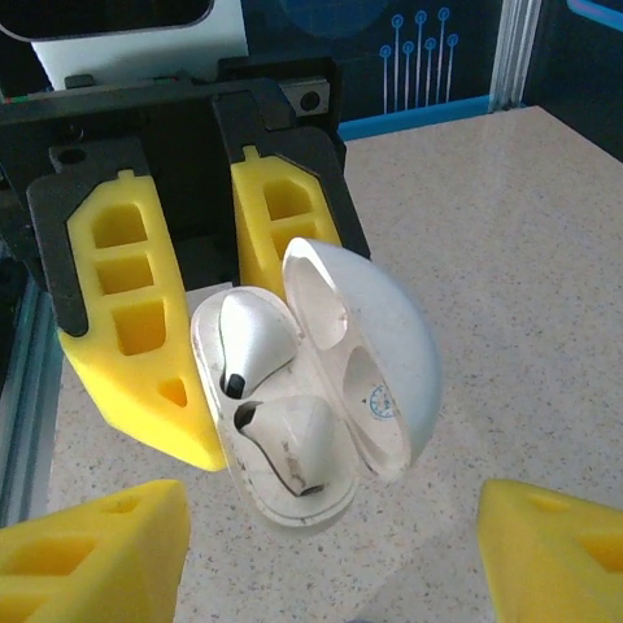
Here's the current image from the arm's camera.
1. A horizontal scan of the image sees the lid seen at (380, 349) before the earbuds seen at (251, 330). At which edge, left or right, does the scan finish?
left
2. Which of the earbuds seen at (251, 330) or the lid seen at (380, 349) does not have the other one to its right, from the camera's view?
the lid
